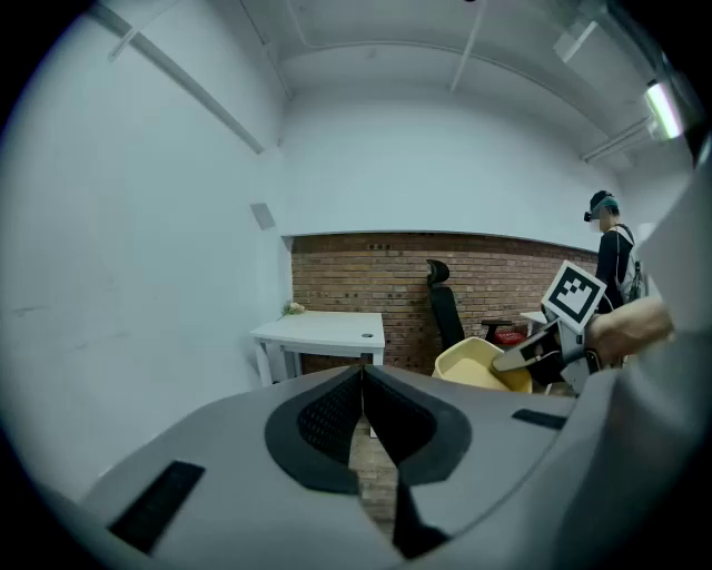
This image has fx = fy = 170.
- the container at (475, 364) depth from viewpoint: 24 cm.
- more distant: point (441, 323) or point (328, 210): Point (328, 210).
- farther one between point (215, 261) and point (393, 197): Point (393, 197).
